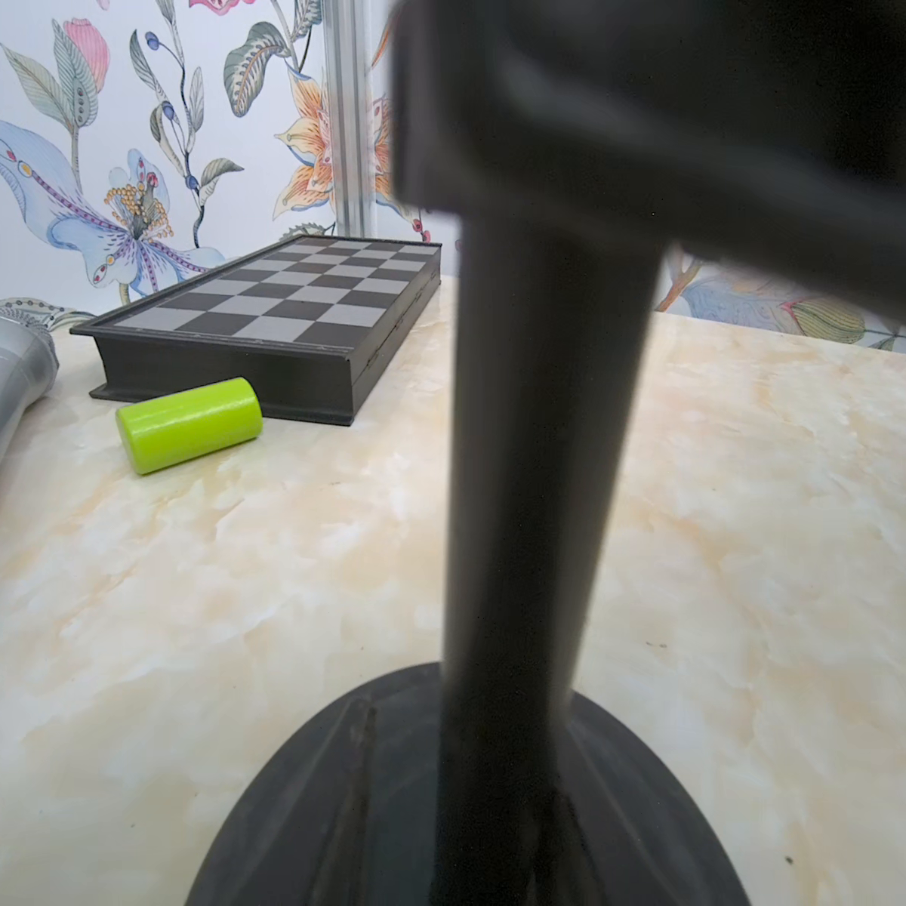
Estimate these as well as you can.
Operator: Looking at the image, does the green cylinder @ (181, 426) sit to the right of the end effector?
Robot: no
Operator: need to line the fingers up with the chessboard box @ (312, 382), which way, left or right?
Robot: left
Operator: How far do I shift left or right to line up with the chessboard case @ (266, 318)? Give it in metres.
Robot: 0.114 left
Operator: What's the camera's distance to the chessboard box @ (312, 382)? Give it in metres. Leave out the unit.
Robot: 0.274
Operator: What's the along-axis gap between the gripper tips and the chessboard case @ (266, 318)? Give it in metres. Leave out the unit.
Robot: 0.246
Operator: By how much should the gripper move forward to bring its tips level with the green cylinder @ (181, 426)? Give it in metres. Leave out the unit.
Robot: 0.145
